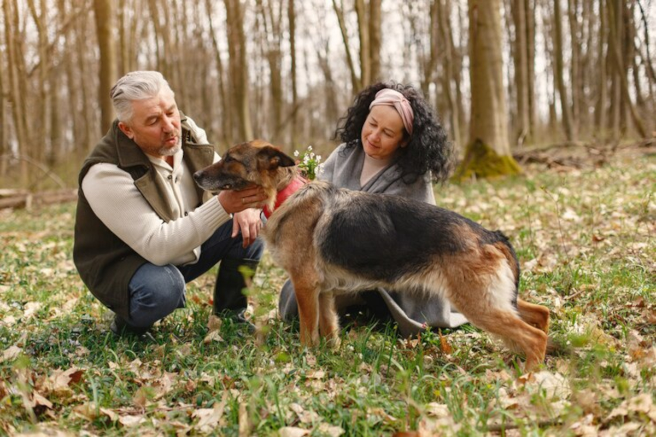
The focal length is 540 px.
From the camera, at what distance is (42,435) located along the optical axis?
98.9 inches

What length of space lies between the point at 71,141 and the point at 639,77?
38332mm

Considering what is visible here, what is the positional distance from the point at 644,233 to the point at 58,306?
6.23 m

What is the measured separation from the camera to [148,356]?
392 centimetres

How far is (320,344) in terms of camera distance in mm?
3938

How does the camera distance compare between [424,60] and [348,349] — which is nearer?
[348,349]

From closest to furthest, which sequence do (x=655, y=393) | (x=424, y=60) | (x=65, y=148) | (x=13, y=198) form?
(x=655, y=393) → (x=13, y=198) → (x=424, y=60) → (x=65, y=148)

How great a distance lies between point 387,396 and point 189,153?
2.64 meters

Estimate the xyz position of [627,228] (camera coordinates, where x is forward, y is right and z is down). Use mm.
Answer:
(6273, 3469, 120)

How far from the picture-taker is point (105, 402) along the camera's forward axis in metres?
3.06

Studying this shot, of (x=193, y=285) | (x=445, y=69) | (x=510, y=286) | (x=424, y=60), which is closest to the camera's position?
(x=510, y=286)

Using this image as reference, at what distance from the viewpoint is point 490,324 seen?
140 inches

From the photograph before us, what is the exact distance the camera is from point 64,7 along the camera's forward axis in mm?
20219

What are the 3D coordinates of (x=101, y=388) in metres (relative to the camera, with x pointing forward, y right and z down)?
(3.26, -1.36, 1.02)

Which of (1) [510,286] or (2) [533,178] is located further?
(2) [533,178]

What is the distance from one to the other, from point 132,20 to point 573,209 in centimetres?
1961

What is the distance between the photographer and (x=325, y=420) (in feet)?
9.15

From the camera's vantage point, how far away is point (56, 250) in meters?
7.94

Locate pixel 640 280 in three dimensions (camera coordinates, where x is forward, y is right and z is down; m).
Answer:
(4.57, 2.63, 0.52)

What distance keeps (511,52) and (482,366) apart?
95.3 ft

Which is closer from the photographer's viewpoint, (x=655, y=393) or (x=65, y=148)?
(x=655, y=393)

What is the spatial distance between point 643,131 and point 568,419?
15.3 meters

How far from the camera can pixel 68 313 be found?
198 inches
